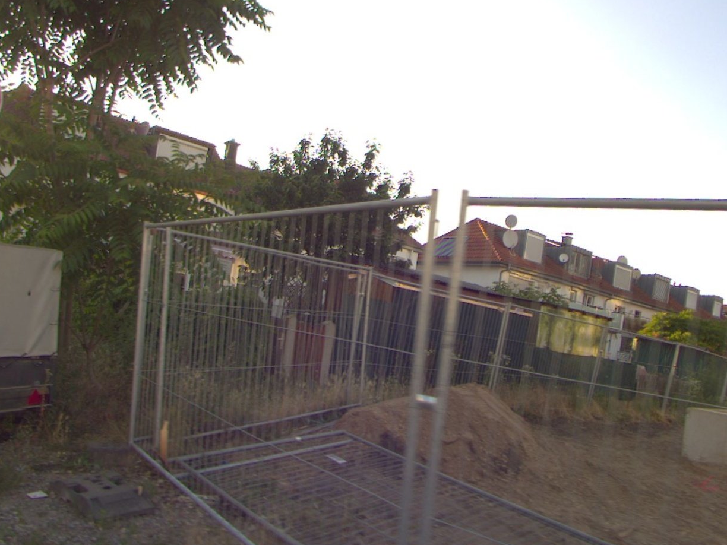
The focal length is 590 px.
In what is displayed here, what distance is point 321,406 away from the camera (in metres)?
7.18

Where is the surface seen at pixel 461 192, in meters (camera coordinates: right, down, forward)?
(0.38, -0.29, 2.26)

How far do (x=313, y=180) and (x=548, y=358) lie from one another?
22.4 feet

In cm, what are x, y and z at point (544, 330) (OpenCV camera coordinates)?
(430, 133, 1382)

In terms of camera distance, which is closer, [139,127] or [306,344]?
[139,127]

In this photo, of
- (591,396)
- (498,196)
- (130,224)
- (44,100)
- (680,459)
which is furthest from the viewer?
(591,396)

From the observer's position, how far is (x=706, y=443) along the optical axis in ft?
27.2

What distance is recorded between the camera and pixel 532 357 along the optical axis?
13269 millimetres

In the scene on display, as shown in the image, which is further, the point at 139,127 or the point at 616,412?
the point at 616,412

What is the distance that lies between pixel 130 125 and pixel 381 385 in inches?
230

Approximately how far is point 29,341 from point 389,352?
6564 mm

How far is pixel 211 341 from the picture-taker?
8411 mm

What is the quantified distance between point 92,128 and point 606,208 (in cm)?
617

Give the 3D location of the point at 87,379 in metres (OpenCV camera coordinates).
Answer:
(-2.82, 1.06, 5.96)

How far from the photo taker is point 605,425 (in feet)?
38.6

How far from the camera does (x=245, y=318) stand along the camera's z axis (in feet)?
27.9

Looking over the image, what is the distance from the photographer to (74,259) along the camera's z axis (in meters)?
5.64

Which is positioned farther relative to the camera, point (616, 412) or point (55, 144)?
point (616, 412)

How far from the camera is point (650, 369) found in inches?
826

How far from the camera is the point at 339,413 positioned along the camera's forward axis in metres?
7.40

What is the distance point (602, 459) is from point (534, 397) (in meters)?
2.91

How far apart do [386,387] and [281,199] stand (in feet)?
16.3

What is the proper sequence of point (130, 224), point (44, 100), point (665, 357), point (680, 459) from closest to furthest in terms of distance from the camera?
1. point (44, 100)
2. point (130, 224)
3. point (680, 459)
4. point (665, 357)
